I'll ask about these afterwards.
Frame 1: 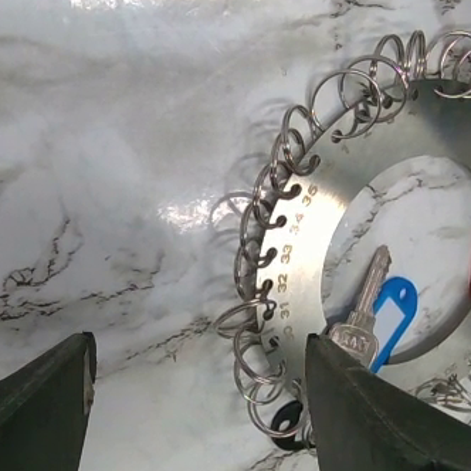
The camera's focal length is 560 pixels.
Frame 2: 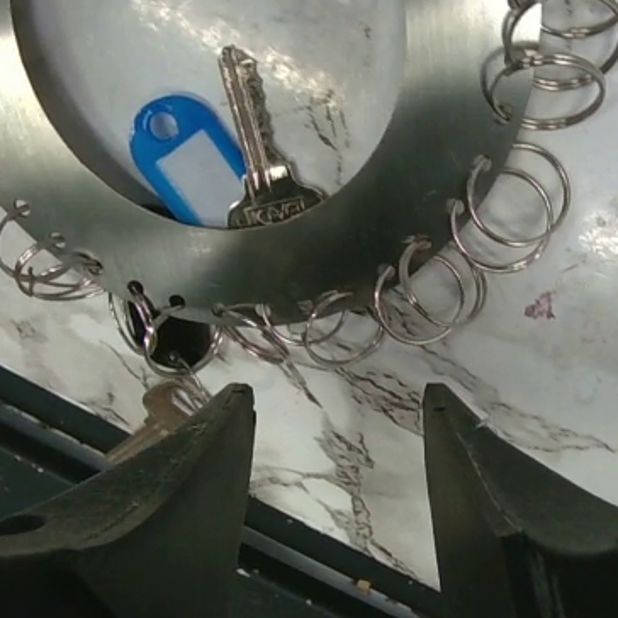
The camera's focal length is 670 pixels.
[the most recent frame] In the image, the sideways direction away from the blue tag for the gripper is right.
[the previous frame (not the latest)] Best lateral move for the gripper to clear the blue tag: left.
